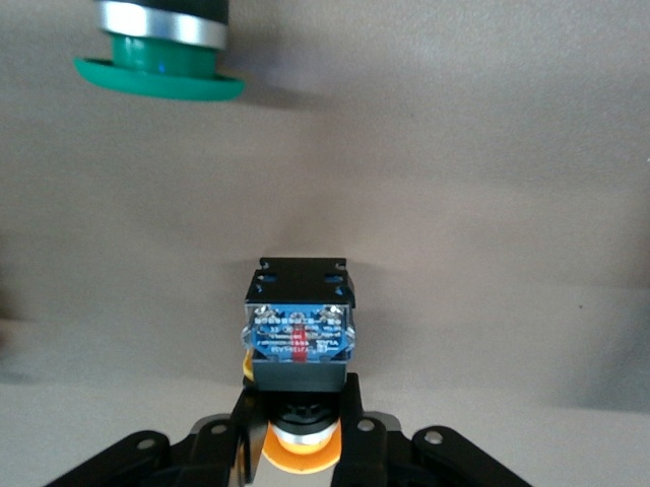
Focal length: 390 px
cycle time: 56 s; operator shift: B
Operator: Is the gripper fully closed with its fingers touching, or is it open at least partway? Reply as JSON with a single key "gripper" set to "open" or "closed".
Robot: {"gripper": "open"}
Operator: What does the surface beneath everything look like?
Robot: Plain, matte, greyish-beige
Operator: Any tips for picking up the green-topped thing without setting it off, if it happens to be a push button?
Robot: Grip its sides; don't press the green cap
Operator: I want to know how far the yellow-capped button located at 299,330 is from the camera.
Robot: The camera is separated from the yellow-capped button located at 299,330 by 129 mm.
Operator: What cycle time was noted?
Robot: 56 s
